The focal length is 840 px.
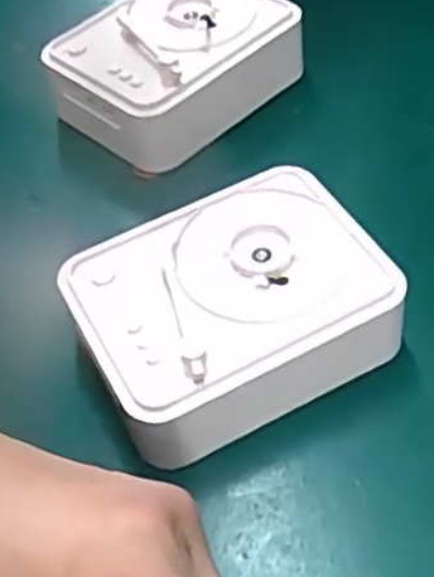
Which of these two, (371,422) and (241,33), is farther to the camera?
(241,33)

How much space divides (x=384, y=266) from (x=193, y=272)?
0.259 ft

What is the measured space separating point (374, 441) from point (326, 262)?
0.08 m

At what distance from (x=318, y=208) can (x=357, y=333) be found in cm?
6.6

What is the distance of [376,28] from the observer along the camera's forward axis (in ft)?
1.72

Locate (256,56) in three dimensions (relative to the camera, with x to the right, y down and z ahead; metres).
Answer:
(0.022, -0.126, 0.459)

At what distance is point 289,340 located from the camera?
1.079 ft

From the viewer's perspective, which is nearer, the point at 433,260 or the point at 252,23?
the point at 433,260

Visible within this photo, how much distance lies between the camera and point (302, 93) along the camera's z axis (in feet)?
1.63

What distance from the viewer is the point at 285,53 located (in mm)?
472

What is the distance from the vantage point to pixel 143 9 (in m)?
0.48

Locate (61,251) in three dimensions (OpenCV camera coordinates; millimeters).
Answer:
(-98, -23, 533)

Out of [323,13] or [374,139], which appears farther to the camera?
[323,13]

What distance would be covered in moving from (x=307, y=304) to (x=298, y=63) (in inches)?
7.97

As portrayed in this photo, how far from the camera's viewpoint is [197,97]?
1.447 feet

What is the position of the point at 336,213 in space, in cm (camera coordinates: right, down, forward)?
(5.2, -3.3, 36.8)

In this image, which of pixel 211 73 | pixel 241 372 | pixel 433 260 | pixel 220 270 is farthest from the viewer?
pixel 211 73

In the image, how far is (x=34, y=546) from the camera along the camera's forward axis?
20.5cm

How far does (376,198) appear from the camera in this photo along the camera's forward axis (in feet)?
1.43

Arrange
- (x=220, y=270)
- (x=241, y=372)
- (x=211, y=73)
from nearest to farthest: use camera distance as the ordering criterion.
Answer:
(x=241, y=372), (x=220, y=270), (x=211, y=73)

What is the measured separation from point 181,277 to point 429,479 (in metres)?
0.13

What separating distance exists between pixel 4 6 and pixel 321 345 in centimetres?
38.1

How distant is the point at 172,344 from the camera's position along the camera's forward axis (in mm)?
330
